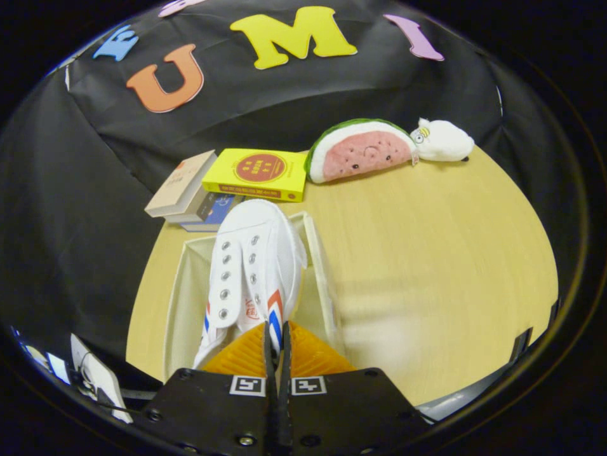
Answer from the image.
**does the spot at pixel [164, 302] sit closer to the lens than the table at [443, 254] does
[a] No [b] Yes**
[a]

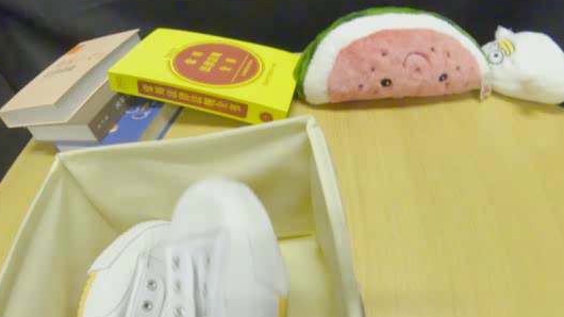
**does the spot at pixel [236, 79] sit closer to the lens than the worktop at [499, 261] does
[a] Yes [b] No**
[b]

